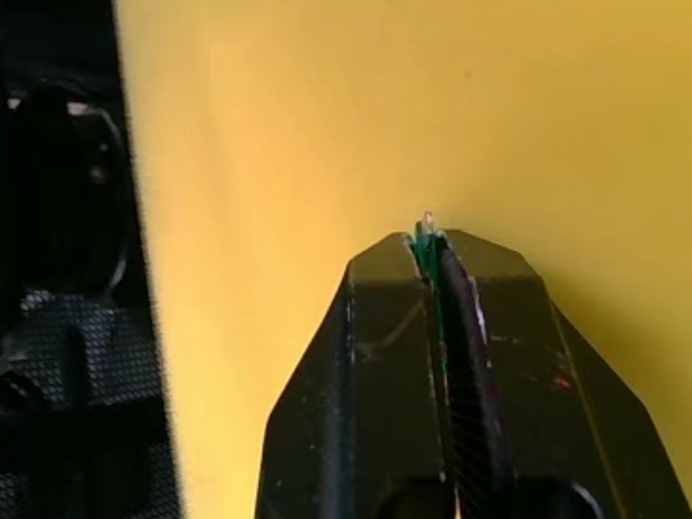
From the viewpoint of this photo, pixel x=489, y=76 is 9.2 centimeters away.
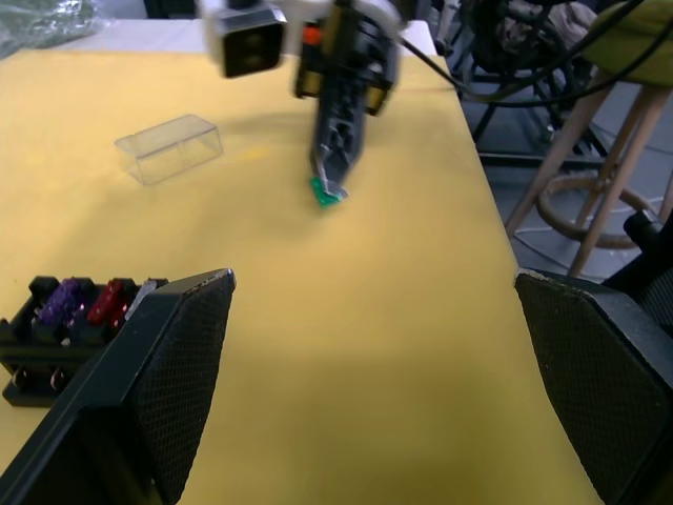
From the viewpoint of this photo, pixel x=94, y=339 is 14.7 centimeters away.
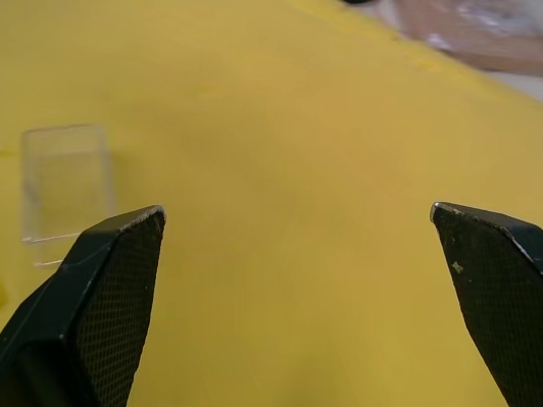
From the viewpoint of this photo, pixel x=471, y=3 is 36.6 centimeters away.
